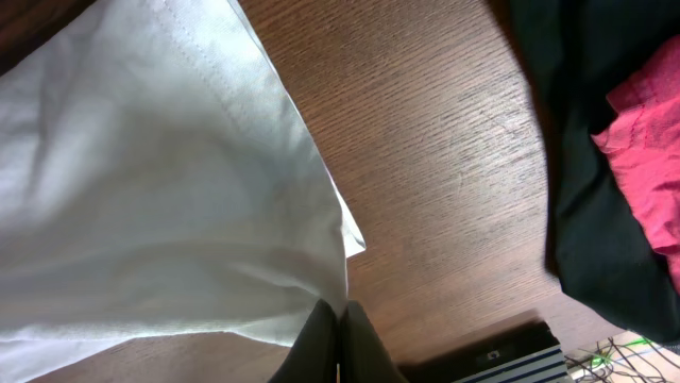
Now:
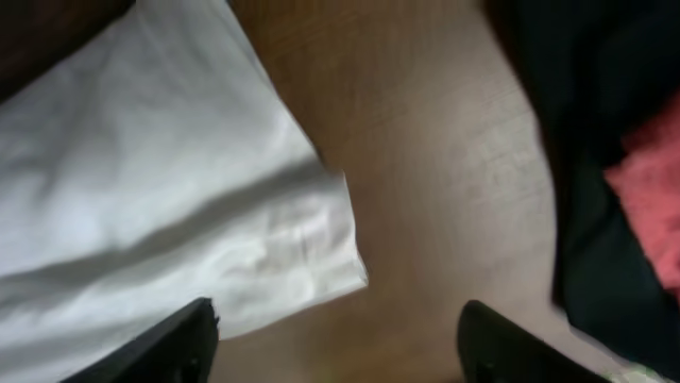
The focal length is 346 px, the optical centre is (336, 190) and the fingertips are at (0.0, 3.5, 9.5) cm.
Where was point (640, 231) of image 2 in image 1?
[628, 191]
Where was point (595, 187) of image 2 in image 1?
[585, 151]
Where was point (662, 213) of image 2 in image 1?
[650, 171]
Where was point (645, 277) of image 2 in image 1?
[635, 239]
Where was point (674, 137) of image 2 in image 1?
[657, 91]
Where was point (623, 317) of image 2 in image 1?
[614, 281]
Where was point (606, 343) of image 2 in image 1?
[597, 310]
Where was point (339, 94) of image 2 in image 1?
[332, 57]
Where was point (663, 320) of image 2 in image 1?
[653, 283]
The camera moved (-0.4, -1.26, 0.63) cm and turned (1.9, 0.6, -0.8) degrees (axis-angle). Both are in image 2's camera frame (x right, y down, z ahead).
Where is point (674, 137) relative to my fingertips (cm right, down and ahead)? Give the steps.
Match in image 1: (657, 91)
Lens distortion: small
Without the rotation = (657, 91) rotated by (-1.9, -0.6, 0.8) degrees = (649, 109)
Parallax in y = 109 - 137 = -28 px
Pixels from centre = 109 - 190 = -81 px
Depth = (focal length · move down - pixels from centre · move ahead) / parallax = (346 · (-1.26) - (-81) · 0.63) / (-28) = (-435.96 - (-51.03)) / (-28) = -384.93 / (-28) = 13.7 cm
Right of the camera = (x - centre x) · depth / focal length = (674 - 336) · 13.7 / 346 = 13.4 cm
Down from the camera = (y - centre y) · depth / focal length = (137 - 190) · 13.7 / 346 = -2.1 cm
Offset = (right, down, depth) - fingertips = (13.4, -2.1, 13.7) - (0.0, 3.5, 9.5) = (13.4, -5.6, 4.2) cm
Between the fingers? no
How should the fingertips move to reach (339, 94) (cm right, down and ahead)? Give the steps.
Match in image 1: (332, 57)
Lens distortion: small
Without the rotation = (332, 57) rotated by (-1.9, -0.6, 0.8) degrees = (330, 70)
Parallax in y = 70 - 94 = -24 px
Pixels from centre = 70 - 190 = -120 px
Depth = (focal length · move down - pixels from centre · move ahead) / parallax = (346 · (-1.26) - (-120) · 0.63) / (-24) = (-435.96 - (-75.6)) / (-24) = -360.36 / (-24) = 15.0 cm
Right of the camera = (x - centre x) · depth / focal length = (339 - 336) · 15.0 / 346 = 0.1 cm
Down from the camera = (y - centre y) · depth / focal length = (94 - 190) · 15.0 / 346 = -4.2 cm
Offset = (right, down, depth) - fingertips = (0.1, -4.2, 15.0) - (0.0, 3.5, 9.5) = (0.1, -7.7, 5.5) cm
Between the fingers? no
